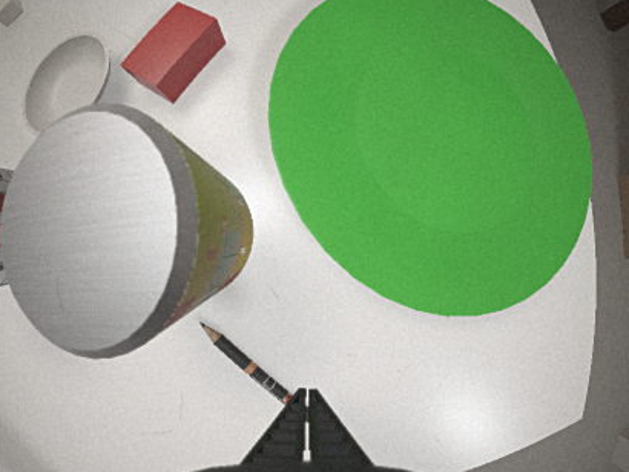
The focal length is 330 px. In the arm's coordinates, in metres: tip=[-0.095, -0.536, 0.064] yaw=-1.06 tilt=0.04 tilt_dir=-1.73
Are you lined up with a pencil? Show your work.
Pencil: at (249, 365)
Where the gripper would land: (305, 360)
Gap right in the picture ~ -0.032 m
Gap up in the picture ~ 0.000 m
Picture right, in the arm's axes = (cos(yaw), sin(yaw)) = (cos(-1.06), sin(-1.06)) = (0.489, -0.872)
Picture up, in the arm's axes = (-sin(yaw), cos(yaw)) = (0.872, 0.489)
Move = gap right * picture right + gap up * picture up = -0.032 * (0.489, -0.872) + 0.000 * (0.872, 0.489) = (-0.016, 0.028) m
Goal = tip + move = (-0.095, -0.536) + (-0.016, 0.028) = (-0.111, -0.508) m
Length of the move = sqrt((-0.016)**2 + 0.028**2) = 0.032 m
Lined up (within 0.02 m)? 0.032 >= 0.02, so no
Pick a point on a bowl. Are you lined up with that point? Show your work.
Bowl: at (66, 80)
Where the gripper would land: (305, 360)
Gap right in the picture ~ -0.173 m
Gap up in the picture ~ 0.192 m
Picture right, in the arm's axes = (cos(yaw), sin(yaw)) = (cos(-1.06), sin(-1.06)) = (0.489, -0.872)
Picture up, in the arm's axes = (-sin(yaw), cos(yaw)) = (0.872, 0.489)
Move = gap right * picture right + gap up * picture up = -0.173 * (0.489, -0.872) + 0.192 * (0.872, 0.489) = (0.083, 0.245) m
Goal = tip + move = (-0.095, -0.536) + (0.083, 0.245) = (-0.012, -0.291) m
Length of the move = sqrt(0.083**2 + 0.245**2) = 0.259 m
Lined up (within 0.02 m)? 0.259 >= 0.02, so no
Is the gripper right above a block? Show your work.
Block: at (175, 51)
Where the gripper would land: (305, 360)
Gap right in the picture ~ -0.072 m
Gap up in the picture ~ 0.178 m
Picture right, in the arm's axes = (cos(yaw), sin(yaw)) = (cos(-1.06), sin(-1.06)) = (0.489, -0.872)
Picture up, in the arm's axes = (-sin(yaw), cos(yaw)) = (0.872, 0.489)
Move = gap right * picture right + gap up * picture up = -0.072 * (0.489, -0.872) + 0.178 * (0.872, 0.489) = (0.120, 0.150) m
Goal = tip + move = (-0.095, -0.536) + (0.120, 0.150) = (0.025, -0.386) m
Length of the move = sqrt(0.120**2 + 0.150**2) = 0.192 m
Lined up (within 0.02 m)? 0.192 >= 0.02, so no
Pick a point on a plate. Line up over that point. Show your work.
Plate: at (431, 150)
Where the gripper would land: (305, 360)
Gap right in the picture ~ 0.074 m
Gap up in the picture ~ 0.126 m
Picture right, in the arm's axes = (cos(yaw), sin(yaw)) = (cos(-1.06), sin(-1.06)) = (0.489, -0.872)
Picture up, in the arm's axes = (-sin(yaw), cos(yaw)) = (0.872, 0.489)
Move = gap right * picture right + gap up * picture up = 0.074 * (0.489, -0.872) + 0.126 * (0.872, 0.489) = (0.146, -0.003) m
Goal = tip + move = (-0.095, -0.536) + (0.146, -0.003) = (0.051, -0.539) m
Length of the move = sqrt(0.146**2 + (-0.003)**2) = 0.146 m
Lined up to begin with (within 0.02 m)? 0.146 >= 0.02, so no
